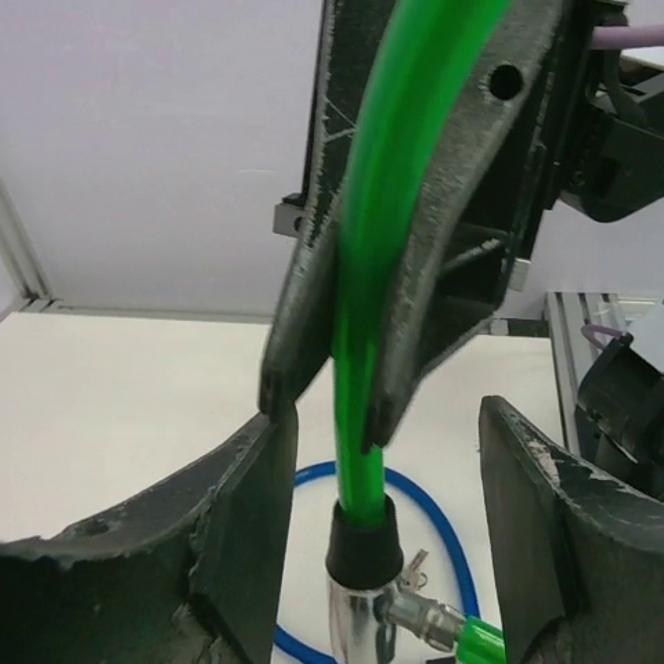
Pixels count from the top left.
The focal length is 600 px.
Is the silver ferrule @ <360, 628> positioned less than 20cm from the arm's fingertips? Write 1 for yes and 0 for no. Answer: 1
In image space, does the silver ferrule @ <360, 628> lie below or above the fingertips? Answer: below
